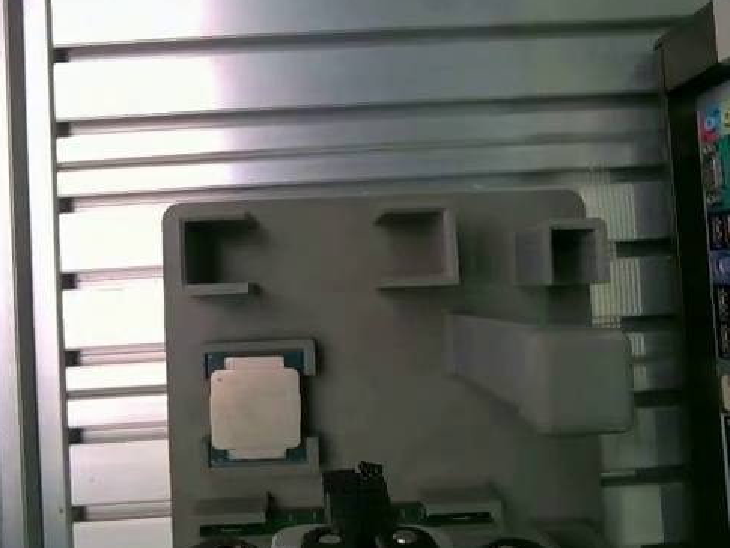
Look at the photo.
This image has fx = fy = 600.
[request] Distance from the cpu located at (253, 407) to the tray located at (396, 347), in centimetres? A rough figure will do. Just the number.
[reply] 8
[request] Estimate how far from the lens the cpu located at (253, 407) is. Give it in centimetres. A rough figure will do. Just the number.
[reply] 28
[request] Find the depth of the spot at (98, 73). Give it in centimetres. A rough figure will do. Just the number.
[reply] 30
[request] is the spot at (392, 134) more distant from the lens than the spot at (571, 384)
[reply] Yes.
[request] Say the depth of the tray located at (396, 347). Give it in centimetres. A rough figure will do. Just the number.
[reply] 31
